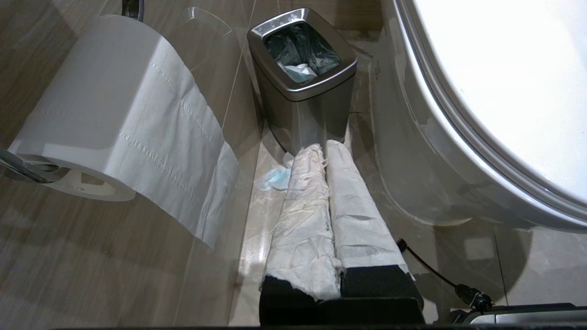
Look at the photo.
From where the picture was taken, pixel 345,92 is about 642 millimetres away.
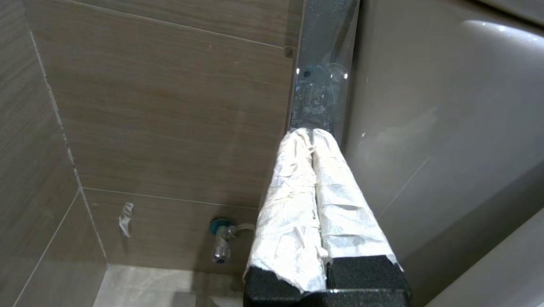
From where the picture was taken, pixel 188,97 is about 411 millimetres away.
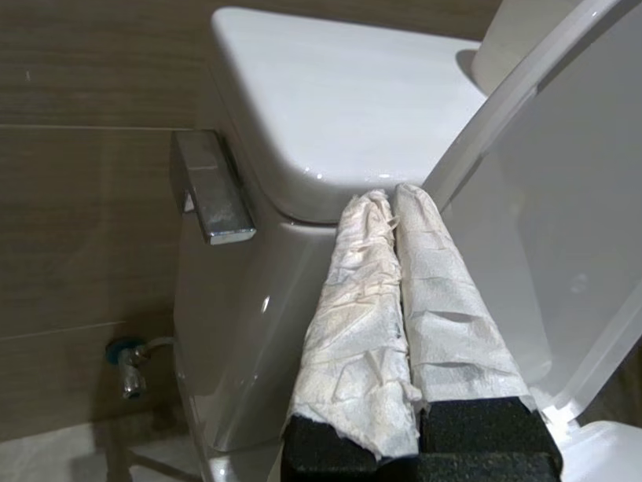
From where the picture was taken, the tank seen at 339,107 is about 283 millimetres away.
